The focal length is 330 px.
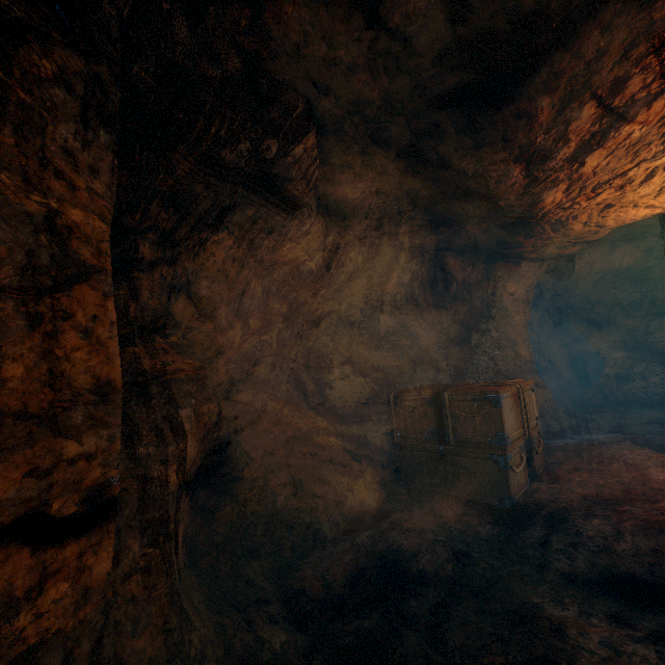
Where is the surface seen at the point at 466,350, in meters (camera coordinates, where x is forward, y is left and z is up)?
(10.71, -4.30, -0.59)

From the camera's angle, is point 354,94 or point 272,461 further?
point 272,461

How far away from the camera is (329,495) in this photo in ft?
16.4

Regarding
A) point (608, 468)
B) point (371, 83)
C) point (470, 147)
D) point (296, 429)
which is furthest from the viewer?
point (608, 468)

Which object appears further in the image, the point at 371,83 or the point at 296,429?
the point at 296,429

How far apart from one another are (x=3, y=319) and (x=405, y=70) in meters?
3.86

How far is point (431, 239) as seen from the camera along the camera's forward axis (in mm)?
8031

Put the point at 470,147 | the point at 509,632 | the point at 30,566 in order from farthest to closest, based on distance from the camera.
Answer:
1. the point at 470,147
2. the point at 509,632
3. the point at 30,566

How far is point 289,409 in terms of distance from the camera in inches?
232

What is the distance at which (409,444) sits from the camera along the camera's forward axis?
20.0ft

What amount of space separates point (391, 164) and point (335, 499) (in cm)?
499

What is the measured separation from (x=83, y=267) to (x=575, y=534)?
17.6 feet

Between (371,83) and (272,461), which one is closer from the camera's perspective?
(371,83)

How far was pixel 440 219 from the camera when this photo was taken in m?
6.83

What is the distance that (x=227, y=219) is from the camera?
4.12 metres

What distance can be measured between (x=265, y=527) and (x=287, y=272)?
424 centimetres

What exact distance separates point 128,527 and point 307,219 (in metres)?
4.54

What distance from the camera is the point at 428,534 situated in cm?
433

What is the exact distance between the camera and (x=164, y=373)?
9.73 feet

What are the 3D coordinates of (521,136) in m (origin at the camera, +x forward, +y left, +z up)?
(4.00, -2.27, 2.35)

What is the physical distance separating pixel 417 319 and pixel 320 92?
23.8 ft

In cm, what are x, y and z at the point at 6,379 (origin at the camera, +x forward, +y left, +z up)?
(129, 127, -18)

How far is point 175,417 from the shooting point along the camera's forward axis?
112 inches
